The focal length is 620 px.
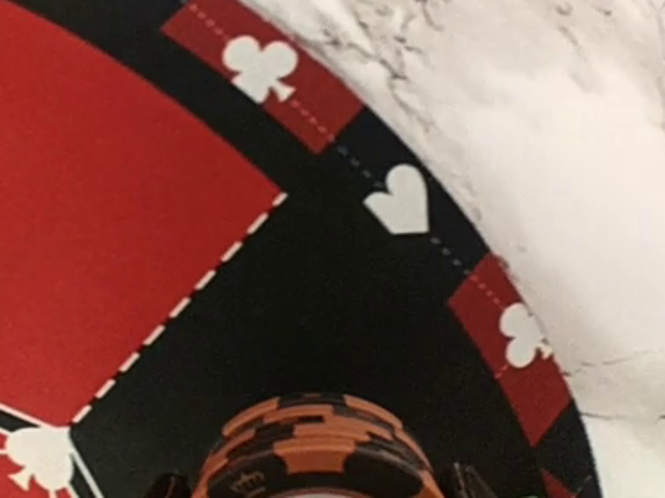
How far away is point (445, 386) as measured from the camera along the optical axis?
134 mm

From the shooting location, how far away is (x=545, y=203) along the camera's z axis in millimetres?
141

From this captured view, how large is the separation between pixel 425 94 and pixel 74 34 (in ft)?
0.25

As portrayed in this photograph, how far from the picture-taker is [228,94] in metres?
0.12

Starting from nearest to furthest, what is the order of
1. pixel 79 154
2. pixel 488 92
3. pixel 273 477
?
pixel 273 477
pixel 79 154
pixel 488 92

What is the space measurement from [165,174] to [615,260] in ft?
0.36

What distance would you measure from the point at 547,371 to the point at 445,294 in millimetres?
33

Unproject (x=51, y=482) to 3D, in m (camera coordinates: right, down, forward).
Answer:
(-0.059, 0.051, 0.116)

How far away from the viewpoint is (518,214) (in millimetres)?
140

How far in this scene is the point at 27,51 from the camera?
113mm

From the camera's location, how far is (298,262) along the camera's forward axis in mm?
126

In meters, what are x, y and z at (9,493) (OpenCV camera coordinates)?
(-0.068, 0.054, 0.114)

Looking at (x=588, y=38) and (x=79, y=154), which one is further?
(x=588, y=38)

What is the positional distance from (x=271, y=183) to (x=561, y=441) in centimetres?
9.4

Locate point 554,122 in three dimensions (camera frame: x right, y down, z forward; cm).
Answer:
(5.4, -3.0, 14.1)

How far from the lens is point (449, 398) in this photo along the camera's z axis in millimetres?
134

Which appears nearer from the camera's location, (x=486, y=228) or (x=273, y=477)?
(x=273, y=477)

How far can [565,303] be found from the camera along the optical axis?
0.470 ft

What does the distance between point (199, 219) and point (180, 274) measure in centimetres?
1.2

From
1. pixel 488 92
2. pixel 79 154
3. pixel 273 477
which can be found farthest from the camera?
pixel 488 92

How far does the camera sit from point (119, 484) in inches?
4.69

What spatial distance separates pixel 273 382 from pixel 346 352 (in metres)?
0.02
